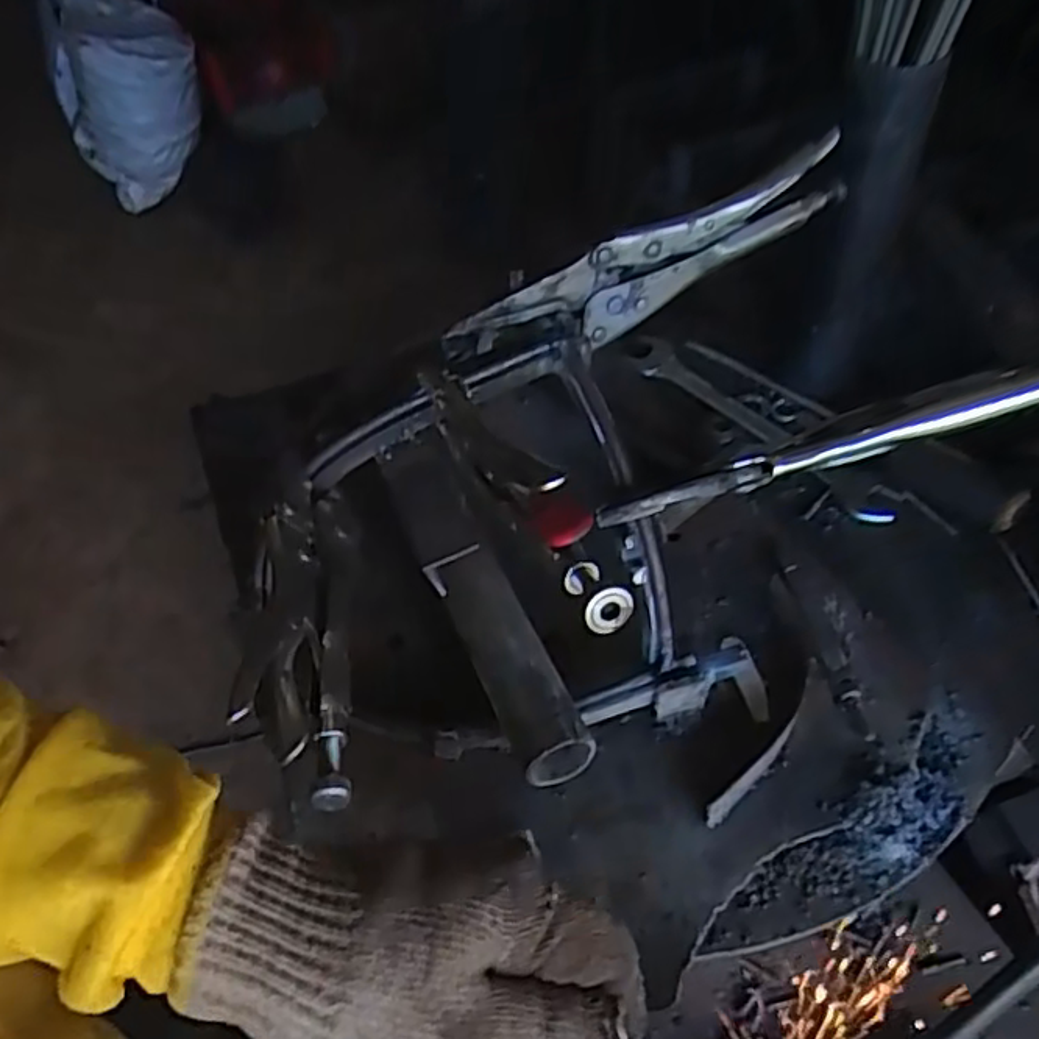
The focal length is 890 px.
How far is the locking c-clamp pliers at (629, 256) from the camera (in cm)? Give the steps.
Edges: (448, 348), (838, 129)
Physical size across the line of sight ≈ 21.4 cm
Size in the image = √((838 - 448)² + (348 - 129)²) = 447 px
Depth = focal length · physical size / size in the image = 890 · 21.4 / 447 = 42.6 cm
